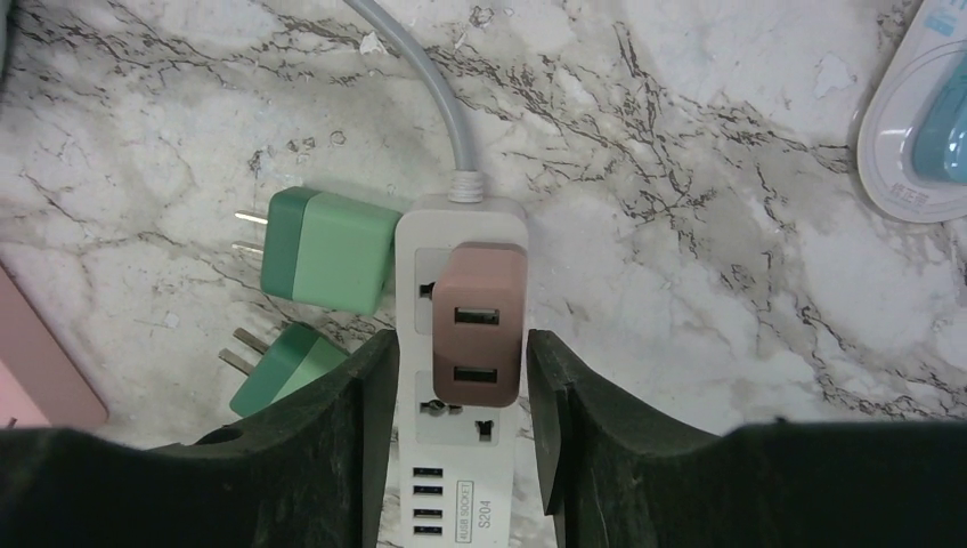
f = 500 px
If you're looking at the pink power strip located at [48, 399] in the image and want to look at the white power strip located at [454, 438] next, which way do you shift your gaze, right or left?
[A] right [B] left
A
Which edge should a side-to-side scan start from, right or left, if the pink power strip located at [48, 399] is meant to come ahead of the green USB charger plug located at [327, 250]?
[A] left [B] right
A
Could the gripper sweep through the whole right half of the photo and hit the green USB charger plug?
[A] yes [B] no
B
